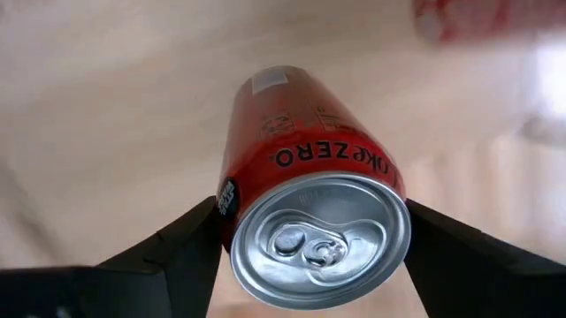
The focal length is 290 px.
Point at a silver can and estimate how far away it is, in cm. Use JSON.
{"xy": [321, 241], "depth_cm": 8.7}
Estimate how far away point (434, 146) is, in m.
0.23
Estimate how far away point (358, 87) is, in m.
0.21
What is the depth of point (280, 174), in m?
0.08
